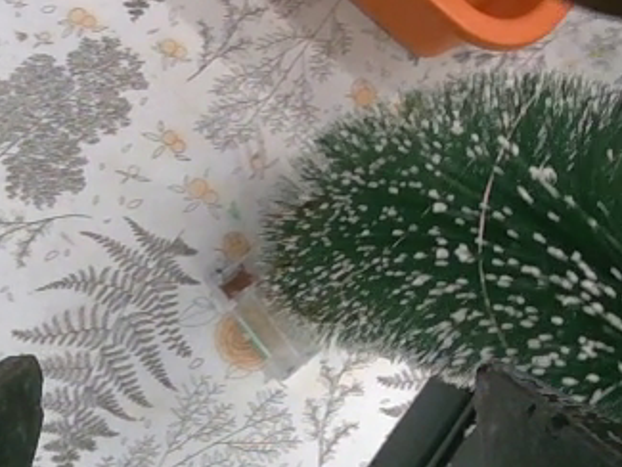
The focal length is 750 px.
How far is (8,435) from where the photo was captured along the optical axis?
4.93 inches

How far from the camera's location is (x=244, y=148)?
1.600 feet

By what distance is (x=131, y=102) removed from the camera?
0.471 meters

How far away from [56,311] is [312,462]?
0.605ft

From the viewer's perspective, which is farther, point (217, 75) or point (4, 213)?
point (217, 75)

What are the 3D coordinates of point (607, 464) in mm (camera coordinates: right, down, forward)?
(37, 29, 93)

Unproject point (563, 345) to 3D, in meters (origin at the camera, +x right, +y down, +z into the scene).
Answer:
(0.049, 0.022, 0.148)

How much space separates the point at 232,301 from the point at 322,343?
2.45 inches

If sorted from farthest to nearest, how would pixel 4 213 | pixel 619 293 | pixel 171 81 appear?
1. pixel 171 81
2. pixel 4 213
3. pixel 619 293

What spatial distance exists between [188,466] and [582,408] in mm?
364

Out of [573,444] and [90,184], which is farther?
[90,184]

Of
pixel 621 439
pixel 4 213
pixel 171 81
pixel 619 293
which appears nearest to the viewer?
pixel 621 439

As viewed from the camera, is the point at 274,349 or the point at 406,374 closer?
the point at 274,349

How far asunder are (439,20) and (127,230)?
22.7 centimetres

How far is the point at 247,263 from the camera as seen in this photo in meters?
0.471

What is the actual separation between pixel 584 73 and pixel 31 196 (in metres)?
0.408

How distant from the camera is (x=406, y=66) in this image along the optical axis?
0.534 m

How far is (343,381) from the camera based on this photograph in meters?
0.480

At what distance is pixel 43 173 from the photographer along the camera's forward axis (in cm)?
44.7

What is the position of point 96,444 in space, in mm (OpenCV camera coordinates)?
(-127, 125, 428)

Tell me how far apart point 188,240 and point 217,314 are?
1.97 inches

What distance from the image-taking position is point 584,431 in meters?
0.103

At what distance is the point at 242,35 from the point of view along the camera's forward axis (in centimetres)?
50.1
